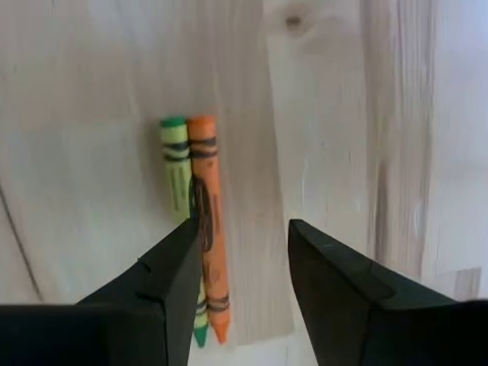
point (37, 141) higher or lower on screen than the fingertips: Higher.
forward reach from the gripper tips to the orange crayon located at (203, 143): 0.6 centimeters.
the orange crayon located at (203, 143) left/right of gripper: Left.
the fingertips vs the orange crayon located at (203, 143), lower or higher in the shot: Lower.
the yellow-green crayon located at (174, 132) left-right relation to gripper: Left.
